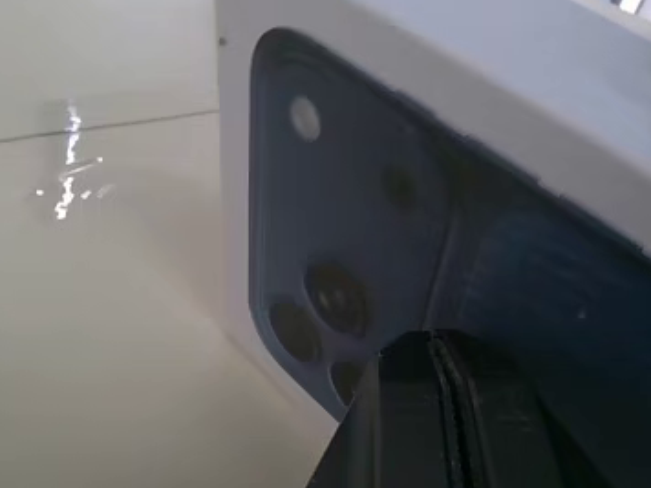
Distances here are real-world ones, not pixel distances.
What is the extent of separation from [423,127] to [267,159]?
3.3cm

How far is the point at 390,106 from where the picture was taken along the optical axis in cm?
9.3

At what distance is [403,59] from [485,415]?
0.146 ft

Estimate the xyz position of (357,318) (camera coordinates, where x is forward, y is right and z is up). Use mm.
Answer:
(117, 5, -12)

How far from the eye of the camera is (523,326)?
0.294 feet

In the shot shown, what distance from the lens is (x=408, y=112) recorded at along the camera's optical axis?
0.091 metres

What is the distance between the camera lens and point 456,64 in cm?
8.3

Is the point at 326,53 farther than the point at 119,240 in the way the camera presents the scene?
No

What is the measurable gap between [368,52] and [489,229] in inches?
1.06

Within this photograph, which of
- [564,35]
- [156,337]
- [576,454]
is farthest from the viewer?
[156,337]

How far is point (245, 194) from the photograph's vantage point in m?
0.125

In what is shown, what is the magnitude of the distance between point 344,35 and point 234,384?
8.5 centimetres

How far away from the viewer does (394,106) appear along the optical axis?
0.092m

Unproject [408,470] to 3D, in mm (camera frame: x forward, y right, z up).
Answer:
(62, 7, -20)

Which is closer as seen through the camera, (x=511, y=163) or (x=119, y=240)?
(x=511, y=163)

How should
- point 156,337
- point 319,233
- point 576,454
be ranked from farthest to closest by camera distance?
point 156,337 → point 319,233 → point 576,454

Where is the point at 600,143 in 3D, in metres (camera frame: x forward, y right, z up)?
(0.074, 0.029, 0.010)

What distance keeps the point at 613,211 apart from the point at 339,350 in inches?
2.43

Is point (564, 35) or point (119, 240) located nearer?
point (564, 35)

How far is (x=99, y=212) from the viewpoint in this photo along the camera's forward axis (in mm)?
196

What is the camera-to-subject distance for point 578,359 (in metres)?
0.084

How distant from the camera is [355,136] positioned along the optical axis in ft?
0.328

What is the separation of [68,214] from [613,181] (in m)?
0.152
